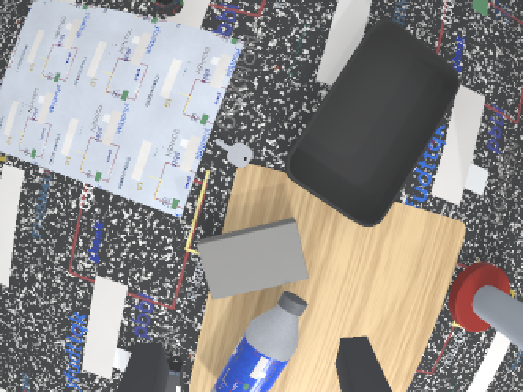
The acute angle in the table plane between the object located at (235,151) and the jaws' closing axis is 35 degrees.
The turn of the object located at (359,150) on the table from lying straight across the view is 57 degrees.
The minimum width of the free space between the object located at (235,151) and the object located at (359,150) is 34 millimetres.
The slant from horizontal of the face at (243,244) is 1 degree.
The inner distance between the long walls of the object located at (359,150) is 112 millimetres.
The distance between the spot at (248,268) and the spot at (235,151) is 124 millimetres.
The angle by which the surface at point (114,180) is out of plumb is 90 degrees.
